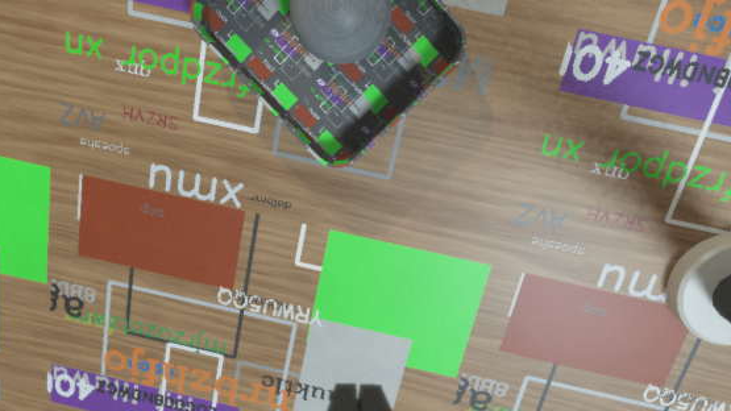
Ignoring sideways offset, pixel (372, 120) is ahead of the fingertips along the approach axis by 12.7 in.
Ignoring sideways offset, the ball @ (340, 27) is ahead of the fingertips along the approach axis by 11.3 in.
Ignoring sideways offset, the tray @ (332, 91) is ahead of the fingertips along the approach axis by 13.2 in.
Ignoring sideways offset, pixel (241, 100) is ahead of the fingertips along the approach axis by 13.5 in.
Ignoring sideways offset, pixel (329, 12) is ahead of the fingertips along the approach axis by 11.4 in.
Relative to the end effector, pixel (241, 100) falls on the left.
